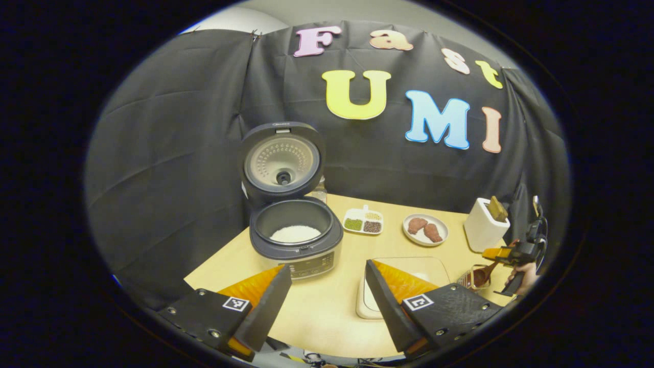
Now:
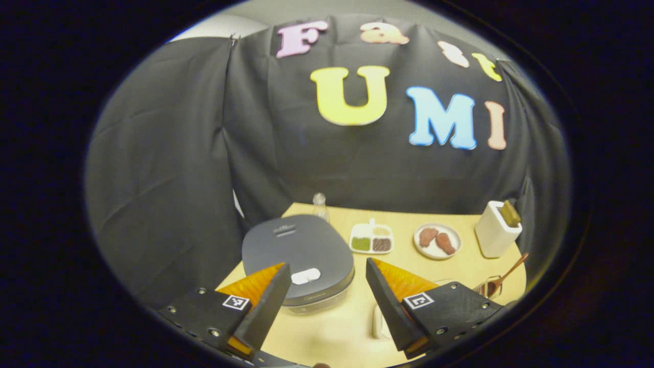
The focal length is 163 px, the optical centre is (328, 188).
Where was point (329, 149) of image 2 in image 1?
[333, 140]
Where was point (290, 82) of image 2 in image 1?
[304, 78]
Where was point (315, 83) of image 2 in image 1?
[325, 82]
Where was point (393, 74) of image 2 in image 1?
[395, 77]
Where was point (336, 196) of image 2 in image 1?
[335, 183]
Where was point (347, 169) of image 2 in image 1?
[347, 158]
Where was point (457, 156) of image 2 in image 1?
[450, 155]
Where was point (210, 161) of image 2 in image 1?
[224, 143]
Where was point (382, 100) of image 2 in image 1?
[383, 100]
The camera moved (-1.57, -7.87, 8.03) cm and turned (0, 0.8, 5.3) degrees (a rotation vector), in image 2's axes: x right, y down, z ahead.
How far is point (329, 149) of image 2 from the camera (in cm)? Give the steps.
Match in image 1: (333, 140)
Lens distortion: too large to triangulate
Depth ≈ 71.0 cm
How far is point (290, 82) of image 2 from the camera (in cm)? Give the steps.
Match in image 1: (304, 78)
Lens distortion: too large to triangulate
Depth ≈ 59.8 cm
